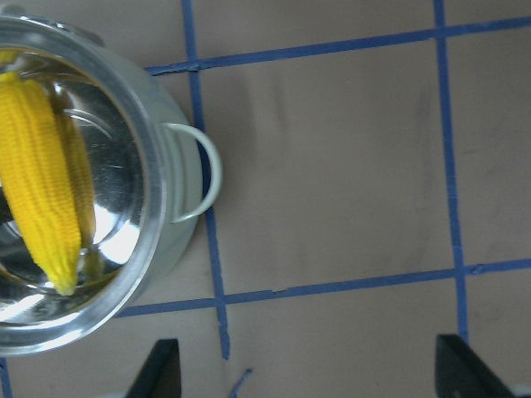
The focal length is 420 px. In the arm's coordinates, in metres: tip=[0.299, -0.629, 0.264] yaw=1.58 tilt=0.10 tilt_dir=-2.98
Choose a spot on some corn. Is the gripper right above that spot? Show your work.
Corn: pixel (39, 152)
Where the gripper would land: (292, 250)
Gap right in the image ≈ -0.200 m
Gap up in the image ≈ 0.096 m
Image right, in the arm's axes = (cos(yaw), sin(yaw)) = (cos(1.58), sin(1.58)) = (-0.009, 1.000)
Image up, in the arm's axes = (-sin(yaw), cos(yaw)) = (-1.000, -0.009)
Move = gap right × image right + gap up × image up = -0.200 × (-0.009, 1.000) + 0.096 × (-1.000, -0.009) = (-0.094, -0.201) m
New position = tip + move = (0.299, -0.629) + (-0.094, -0.201) = (0.205, -0.830) m
Length of the move = √((-0.094)² + (-0.201)²) = 0.222 m
Lined up (within 0.02 m)? 0.222 ≥ 0.02, so no
